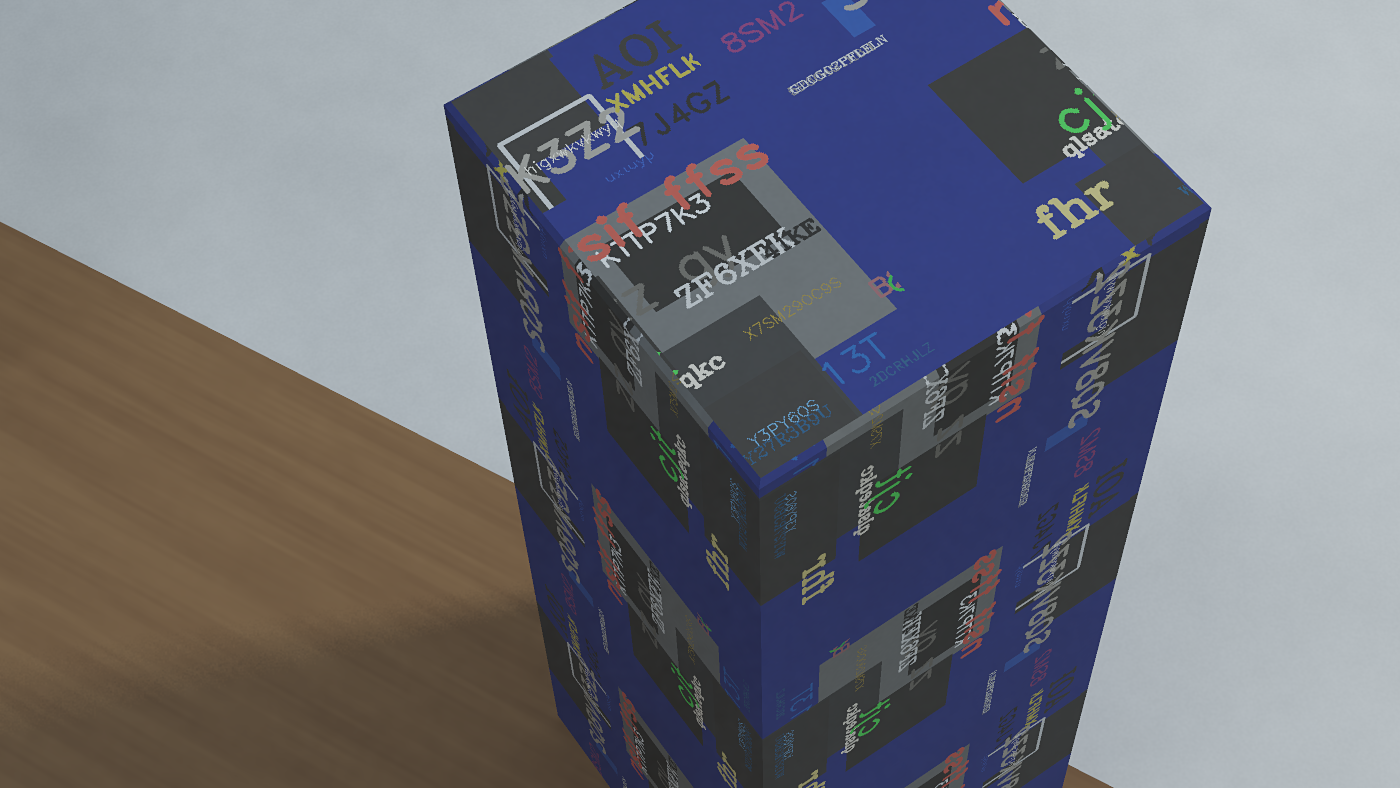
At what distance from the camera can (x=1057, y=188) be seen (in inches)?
12.03

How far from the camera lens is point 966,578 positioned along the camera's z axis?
34.8 cm

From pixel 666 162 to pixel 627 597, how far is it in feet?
0.292

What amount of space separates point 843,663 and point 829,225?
72 millimetres

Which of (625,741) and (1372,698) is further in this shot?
(1372,698)

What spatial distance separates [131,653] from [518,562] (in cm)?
8.1

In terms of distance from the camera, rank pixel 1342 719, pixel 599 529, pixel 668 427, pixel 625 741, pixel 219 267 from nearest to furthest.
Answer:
pixel 668 427 < pixel 599 529 < pixel 625 741 < pixel 1342 719 < pixel 219 267

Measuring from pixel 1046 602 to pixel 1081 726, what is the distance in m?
0.109

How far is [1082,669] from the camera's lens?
1.363 feet

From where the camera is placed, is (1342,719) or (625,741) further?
(1342,719)

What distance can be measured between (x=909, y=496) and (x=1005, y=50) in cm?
6.0

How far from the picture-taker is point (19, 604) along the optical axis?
0.499 m

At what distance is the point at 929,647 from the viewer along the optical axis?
360 mm

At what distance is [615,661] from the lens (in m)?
0.406

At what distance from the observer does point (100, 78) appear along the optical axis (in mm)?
574

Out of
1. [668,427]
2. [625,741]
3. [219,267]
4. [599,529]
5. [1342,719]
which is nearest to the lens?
[668,427]

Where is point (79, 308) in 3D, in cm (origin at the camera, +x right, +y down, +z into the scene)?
(-13.9, -1.9, 53.8)

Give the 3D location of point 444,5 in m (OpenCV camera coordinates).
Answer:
(-0.062, -0.094, 0.584)

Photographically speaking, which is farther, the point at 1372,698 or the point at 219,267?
the point at 219,267

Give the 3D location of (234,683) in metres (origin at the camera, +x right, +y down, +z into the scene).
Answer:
(-0.094, 0.059, 0.488)

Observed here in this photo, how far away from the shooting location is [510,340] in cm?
35.2

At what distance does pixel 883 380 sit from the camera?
29.1cm

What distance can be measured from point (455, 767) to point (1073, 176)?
0.723ft
